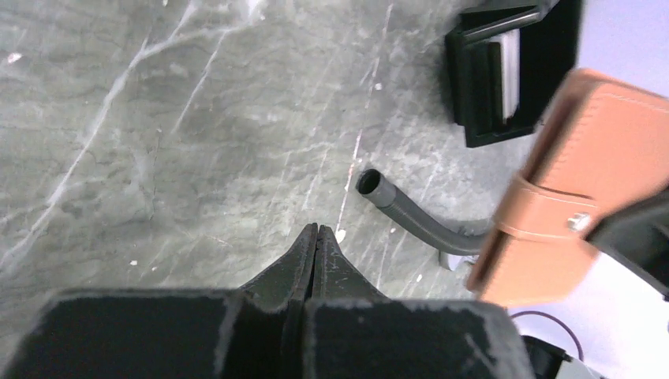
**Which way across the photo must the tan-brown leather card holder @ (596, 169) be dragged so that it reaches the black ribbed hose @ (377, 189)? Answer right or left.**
Left

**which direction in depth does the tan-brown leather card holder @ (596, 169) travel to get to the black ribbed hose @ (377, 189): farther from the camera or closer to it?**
Farther

